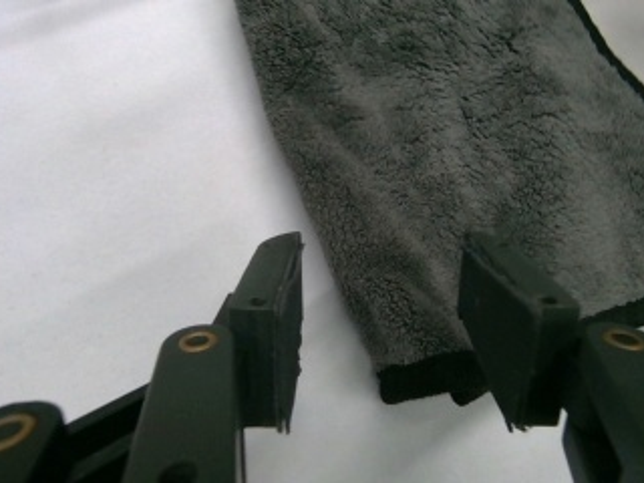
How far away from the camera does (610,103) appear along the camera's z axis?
19.0cm

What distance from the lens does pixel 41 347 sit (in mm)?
127

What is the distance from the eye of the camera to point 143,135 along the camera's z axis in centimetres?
15.9

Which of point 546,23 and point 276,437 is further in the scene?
point 546,23

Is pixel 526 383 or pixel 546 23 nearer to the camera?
pixel 526 383

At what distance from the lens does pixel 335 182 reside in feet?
0.511

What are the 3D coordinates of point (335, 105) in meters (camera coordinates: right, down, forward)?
(0.005, -0.052, 0.168)

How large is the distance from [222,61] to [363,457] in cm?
15.5

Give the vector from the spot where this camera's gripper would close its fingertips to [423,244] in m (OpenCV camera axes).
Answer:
(0.019, -0.001, 0.028)

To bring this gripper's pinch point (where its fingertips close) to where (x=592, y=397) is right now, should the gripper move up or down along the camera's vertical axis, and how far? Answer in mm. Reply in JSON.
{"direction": "down", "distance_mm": 20}

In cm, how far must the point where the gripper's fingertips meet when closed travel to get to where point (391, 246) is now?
2.8

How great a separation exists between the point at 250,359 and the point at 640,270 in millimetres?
158

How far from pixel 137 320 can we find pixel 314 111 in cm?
9.7

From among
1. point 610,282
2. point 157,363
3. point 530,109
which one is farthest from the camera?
point 530,109

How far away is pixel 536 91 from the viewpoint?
184 millimetres

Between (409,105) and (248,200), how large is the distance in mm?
76

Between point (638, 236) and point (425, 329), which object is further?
point (638, 236)

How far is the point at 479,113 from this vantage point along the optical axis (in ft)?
0.584

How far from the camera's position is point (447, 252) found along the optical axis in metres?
0.140

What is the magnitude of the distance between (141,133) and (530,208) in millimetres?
145

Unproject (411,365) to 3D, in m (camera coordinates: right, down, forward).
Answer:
(0.028, 0.038, 0.133)

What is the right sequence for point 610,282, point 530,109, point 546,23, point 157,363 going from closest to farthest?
point 157,363 → point 610,282 → point 530,109 → point 546,23

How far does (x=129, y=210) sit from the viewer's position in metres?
0.147

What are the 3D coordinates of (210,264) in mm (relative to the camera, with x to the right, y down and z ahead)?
(-36, 8, 144)

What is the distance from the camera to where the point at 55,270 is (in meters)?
0.136

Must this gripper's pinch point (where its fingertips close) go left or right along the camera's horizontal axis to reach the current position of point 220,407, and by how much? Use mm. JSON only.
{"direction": "left", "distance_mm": 26}
